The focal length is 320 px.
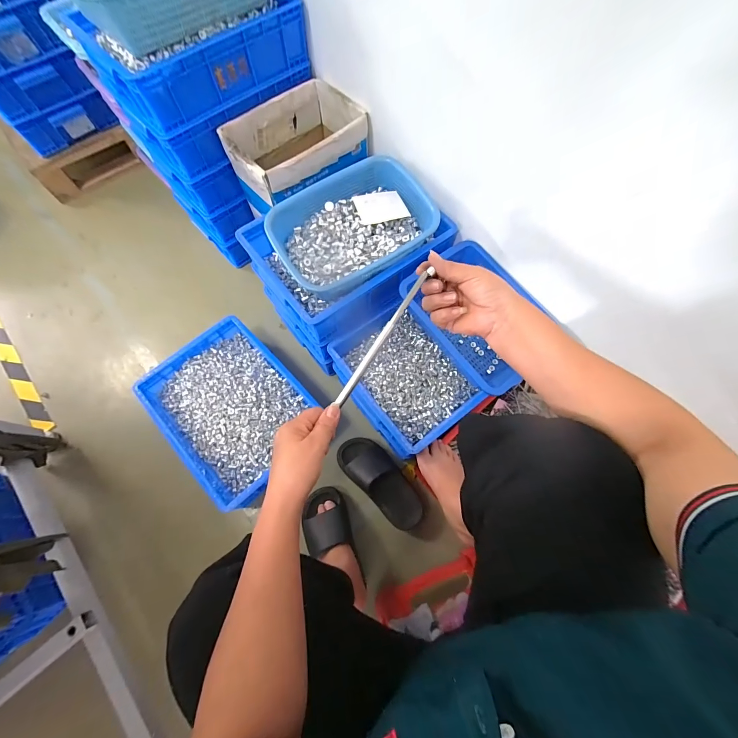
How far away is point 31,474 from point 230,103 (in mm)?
945

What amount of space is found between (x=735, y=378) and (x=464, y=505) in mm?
548

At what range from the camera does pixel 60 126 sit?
40.74 inches

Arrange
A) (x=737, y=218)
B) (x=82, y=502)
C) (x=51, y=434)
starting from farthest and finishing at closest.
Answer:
(x=51, y=434) → (x=82, y=502) → (x=737, y=218)

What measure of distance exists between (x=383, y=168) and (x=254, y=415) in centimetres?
65.3

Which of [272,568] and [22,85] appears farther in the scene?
[22,85]

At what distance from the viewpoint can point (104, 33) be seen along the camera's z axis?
0.65m

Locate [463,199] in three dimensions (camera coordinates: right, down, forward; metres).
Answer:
(0.212, -0.383, 0.725)

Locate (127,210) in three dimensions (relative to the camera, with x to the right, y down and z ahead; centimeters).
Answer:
(-94.6, -61.9, 126.0)

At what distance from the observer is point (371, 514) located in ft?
2.63

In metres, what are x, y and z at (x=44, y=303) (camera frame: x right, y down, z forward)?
(-0.998, -0.203, 0.992)

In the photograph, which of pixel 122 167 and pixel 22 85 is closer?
pixel 22 85

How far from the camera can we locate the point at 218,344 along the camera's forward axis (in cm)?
89.6

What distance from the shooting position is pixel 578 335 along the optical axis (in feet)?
2.25

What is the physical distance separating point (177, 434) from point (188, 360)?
198 mm

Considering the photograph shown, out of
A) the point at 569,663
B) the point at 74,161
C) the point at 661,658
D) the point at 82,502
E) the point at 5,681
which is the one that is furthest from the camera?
the point at 74,161

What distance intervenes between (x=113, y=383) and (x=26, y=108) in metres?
0.88

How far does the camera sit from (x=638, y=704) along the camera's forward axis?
16.6 cm

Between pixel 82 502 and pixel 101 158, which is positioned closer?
pixel 82 502

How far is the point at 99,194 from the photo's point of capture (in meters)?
1.20

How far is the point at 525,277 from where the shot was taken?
70.4 cm

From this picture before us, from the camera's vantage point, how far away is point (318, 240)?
0.74 meters

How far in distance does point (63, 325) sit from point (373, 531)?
3.563 feet
